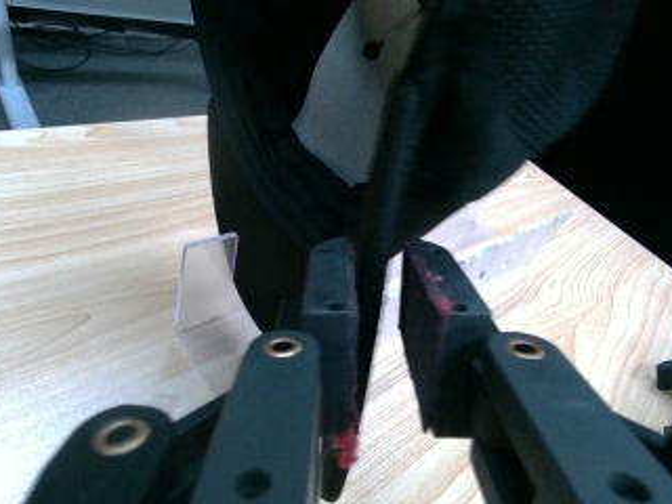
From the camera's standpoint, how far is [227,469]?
0.161ft

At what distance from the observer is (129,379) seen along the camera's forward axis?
0.735 feet

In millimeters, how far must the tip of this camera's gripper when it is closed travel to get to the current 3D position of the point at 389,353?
184

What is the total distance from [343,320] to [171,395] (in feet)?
0.59

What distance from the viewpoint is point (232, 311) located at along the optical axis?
0.27 metres

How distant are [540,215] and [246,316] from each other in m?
0.35

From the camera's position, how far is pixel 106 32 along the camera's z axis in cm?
179.6

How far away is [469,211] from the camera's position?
42.8 cm

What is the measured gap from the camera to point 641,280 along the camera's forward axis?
452 millimetres

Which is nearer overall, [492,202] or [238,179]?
[238,179]

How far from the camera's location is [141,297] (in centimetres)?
25.9

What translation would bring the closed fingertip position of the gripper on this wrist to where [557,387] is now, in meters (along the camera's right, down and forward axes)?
(0.022, 0.011, -0.051)

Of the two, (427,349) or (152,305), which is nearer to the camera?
(427,349)

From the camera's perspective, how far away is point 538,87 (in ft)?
0.26

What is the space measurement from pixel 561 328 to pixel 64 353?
0.34 meters

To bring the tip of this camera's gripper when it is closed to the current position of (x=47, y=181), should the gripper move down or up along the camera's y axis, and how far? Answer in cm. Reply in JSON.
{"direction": "up", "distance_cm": 5.4}

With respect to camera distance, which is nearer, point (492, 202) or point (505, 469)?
point (505, 469)

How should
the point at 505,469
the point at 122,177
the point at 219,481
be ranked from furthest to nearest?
the point at 122,177 → the point at 505,469 → the point at 219,481

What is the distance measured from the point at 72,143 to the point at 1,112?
1.27 metres

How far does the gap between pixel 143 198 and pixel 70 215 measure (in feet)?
0.16

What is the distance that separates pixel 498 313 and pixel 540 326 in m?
0.04

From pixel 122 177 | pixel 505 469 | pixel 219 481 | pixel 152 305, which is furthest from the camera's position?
pixel 122 177

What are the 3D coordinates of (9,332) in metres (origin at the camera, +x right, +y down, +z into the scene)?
(-0.161, 0.040, 0.221)

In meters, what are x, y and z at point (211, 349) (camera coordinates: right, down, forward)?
(-0.068, 0.053, 0.249)

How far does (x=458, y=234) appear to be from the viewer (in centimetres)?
40.5

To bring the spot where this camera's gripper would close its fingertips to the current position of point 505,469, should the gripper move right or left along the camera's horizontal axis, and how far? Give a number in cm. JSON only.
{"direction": "right", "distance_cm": 1.7}

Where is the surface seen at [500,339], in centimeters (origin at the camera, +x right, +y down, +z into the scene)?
(2.7, 1.4, 7.4)
